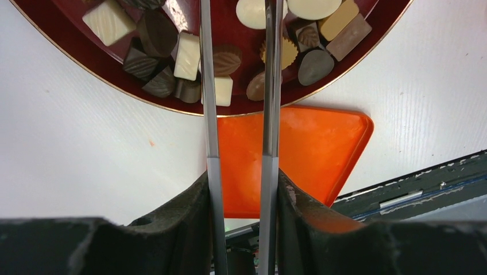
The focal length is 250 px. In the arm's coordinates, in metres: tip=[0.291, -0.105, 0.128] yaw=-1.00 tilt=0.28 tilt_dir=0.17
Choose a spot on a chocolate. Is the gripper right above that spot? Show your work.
Chocolate: pixel (156, 28)
Spot straight below the gripper: (232, 97)
Gap right in the picture ≈ -0.054 m
Gap up in the picture ≈ 0.063 m
Picture right, in the arm's axes = (cos(yaw), sin(yaw)) = (cos(-1.00), sin(-1.00)) = (0.540, -0.841)
Picture up, in the arm's axes = (-sin(yaw), cos(yaw)) = (0.841, 0.540)
Move = gap right · picture right + gap up · picture up = -0.054 · (0.540, -0.841) + 0.063 · (0.841, 0.540) = (0.024, 0.079) m
Target = tip + move = (0.291, -0.105) + (0.024, 0.079) = (0.315, -0.026) m
Distance to move = √(0.024² + 0.079²) = 0.083 m
Lined up (within 0.02 m)? 0.083 ≥ 0.02, so no
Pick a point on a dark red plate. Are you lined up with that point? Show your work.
Dark red plate: pixel (54, 15)
Spot straight below the gripper: (232, 97)
Gap right in the picture ≈ -0.125 m
Gap up in the picture ≈ 0.071 m
Picture right, in the arm's axes = (cos(yaw), sin(yaw)) = (cos(-1.00), sin(-1.00)) = (0.540, -0.841)
Picture up, in the arm's axes = (-sin(yaw), cos(yaw)) = (0.841, 0.540)
Move = gap right · picture right + gap up · picture up = -0.125 · (0.540, -0.841) + 0.071 · (0.841, 0.540) = (-0.008, 0.143) m
Target = tip + move = (0.291, -0.105) + (-0.008, 0.143) = (0.283, 0.038) m
Distance to move = √((-0.008)² + 0.143²) = 0.143 m
Lined up (within 0.02 m)? 0.143 ≥ 0.02, so no
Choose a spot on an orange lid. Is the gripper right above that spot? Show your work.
Orange lid: pixel (325, 134)
Spot straight below the gripper: (232, 97)
Gap right in the picture ≈ 0.108 m
Gap up in the picture ≈ -0.063 m
Picture right, in the arm's axes = (cos(yaw), sin(yaw)) = (cos(-1.00), sin(-1.00)) = (0.540, -0.841)
Picture up, in the arm's axes = (-sin(yaw), cos(yaw)) = (0.841, 0.540)
Move = gap right · picture right + gap up · picture up = 0.108 · (0.540, -0.841) + (-0.063) · (0.841, 0.540) = (0.005, -0.125) m
Target = tip + move = (0.291, -0.105) + (0.005, -0.125) = (0.296, -0.230) m
Distance to move = √(0.005² + (-0.125)²) = 0.125 m
Lined up (within 0.02 m)? 0.125 ≥ 0.02, so no
